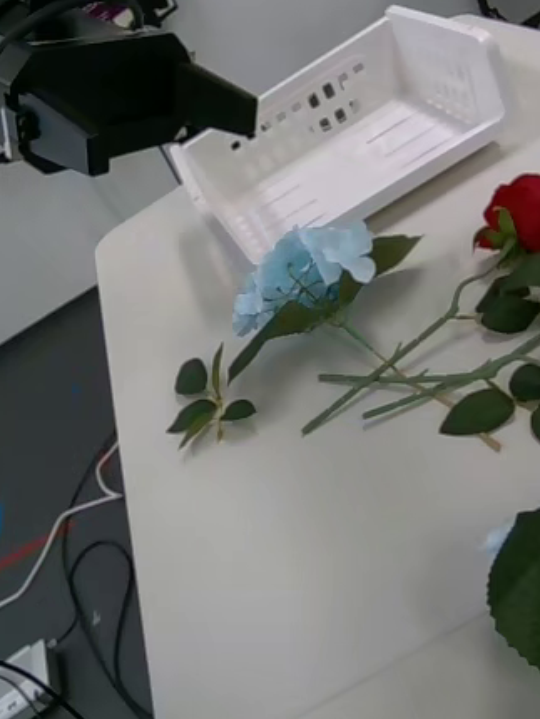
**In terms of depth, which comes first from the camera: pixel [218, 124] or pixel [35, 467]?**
Pixel [218, 124], by the look of it.

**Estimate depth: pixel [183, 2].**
Depth: 7.4 ft.

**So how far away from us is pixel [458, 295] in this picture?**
It's 2.0 ft away.

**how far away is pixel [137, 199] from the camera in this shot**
The depth is 8.5 ft.

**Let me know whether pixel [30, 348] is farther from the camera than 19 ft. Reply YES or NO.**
NO

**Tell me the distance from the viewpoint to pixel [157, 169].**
I'd say 8.4 ft.

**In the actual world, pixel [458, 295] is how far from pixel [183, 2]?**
Estimated: 6.8 ft.

